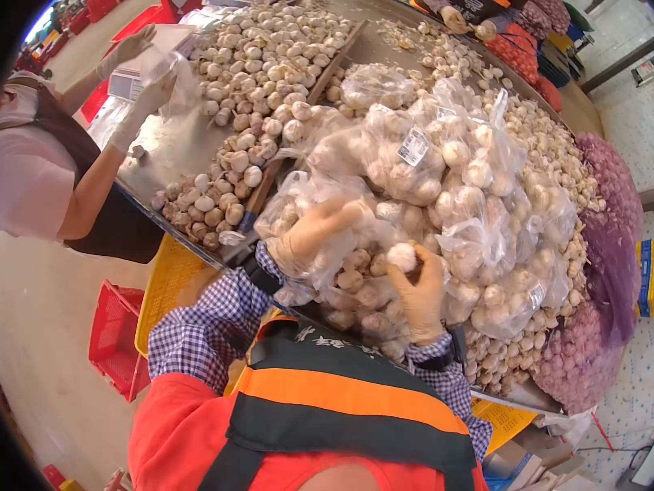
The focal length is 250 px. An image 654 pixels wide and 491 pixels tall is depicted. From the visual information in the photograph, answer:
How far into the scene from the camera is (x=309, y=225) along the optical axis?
0.338 metres

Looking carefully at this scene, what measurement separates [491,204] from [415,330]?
0.247m

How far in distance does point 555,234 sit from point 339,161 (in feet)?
1.529

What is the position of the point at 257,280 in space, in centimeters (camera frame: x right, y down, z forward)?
(-9.8, 4.9, 34.1)

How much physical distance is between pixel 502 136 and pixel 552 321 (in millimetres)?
515

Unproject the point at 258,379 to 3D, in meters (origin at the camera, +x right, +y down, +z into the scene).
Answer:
(-0.071, 0.133, 0.220)

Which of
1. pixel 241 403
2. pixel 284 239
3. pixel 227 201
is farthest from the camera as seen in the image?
pixel 227 201

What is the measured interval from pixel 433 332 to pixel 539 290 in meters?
0.240

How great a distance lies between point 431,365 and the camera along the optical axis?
0.333m

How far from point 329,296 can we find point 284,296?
8.7cm

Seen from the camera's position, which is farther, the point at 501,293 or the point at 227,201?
the point at 227,201

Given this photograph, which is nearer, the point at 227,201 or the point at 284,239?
the point at 284,239

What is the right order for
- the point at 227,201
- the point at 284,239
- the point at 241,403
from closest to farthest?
the point at 241,403, the point at 284,239, the point at 227,201

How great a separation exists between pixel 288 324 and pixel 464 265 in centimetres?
36.2

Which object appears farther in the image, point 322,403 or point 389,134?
point 389,134

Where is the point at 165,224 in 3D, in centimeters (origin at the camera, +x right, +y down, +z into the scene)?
(-37.4, -4.6, 49.1)

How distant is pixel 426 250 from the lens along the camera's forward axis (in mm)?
376

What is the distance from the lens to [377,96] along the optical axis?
53.1cm

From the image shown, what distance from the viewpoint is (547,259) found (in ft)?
1.232

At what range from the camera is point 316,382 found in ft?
0.737

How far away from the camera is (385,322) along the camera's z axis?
45.0 cm

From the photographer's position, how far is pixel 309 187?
0.446m

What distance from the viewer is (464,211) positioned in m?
0.354
